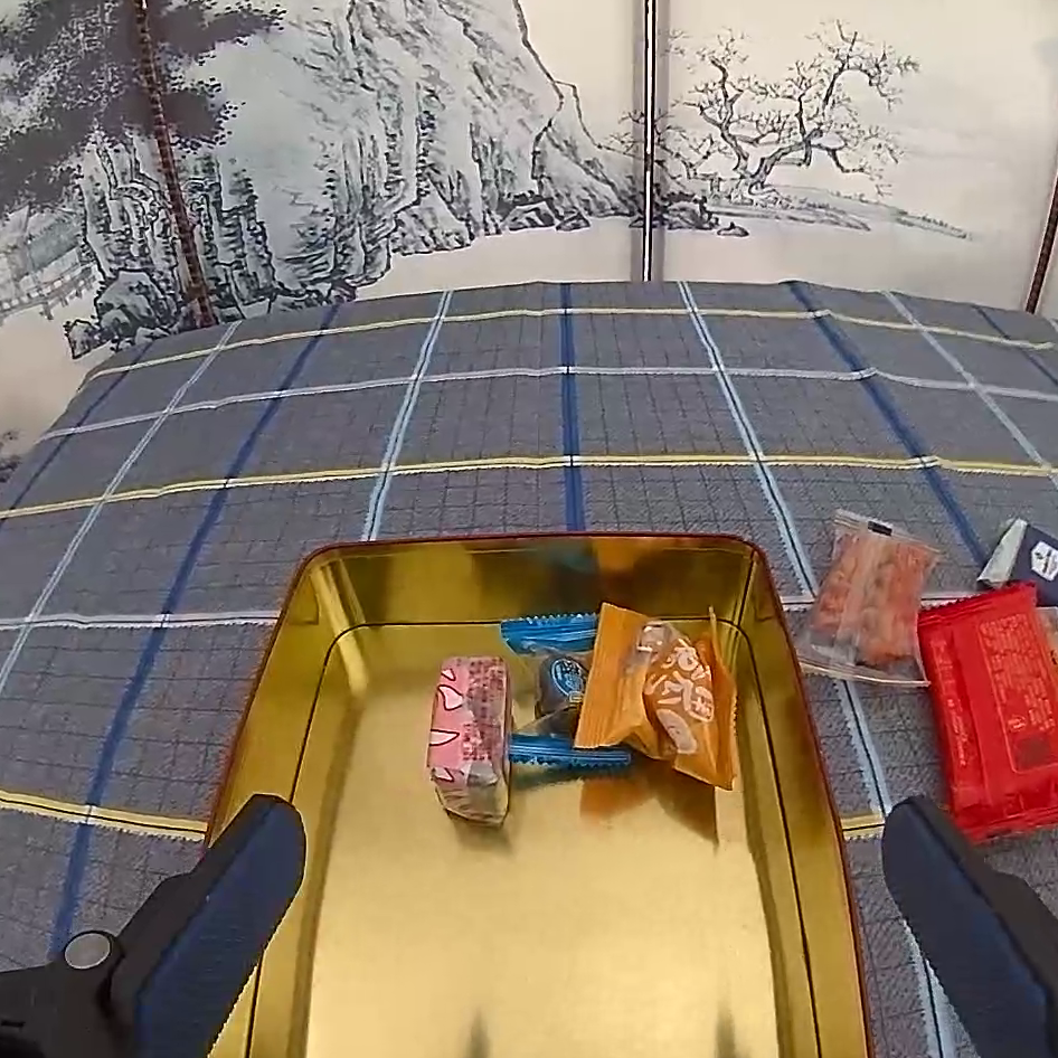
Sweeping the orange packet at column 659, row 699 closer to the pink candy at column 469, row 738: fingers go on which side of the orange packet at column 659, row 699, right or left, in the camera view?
right
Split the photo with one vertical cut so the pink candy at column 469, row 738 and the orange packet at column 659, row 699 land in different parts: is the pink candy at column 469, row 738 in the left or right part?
left
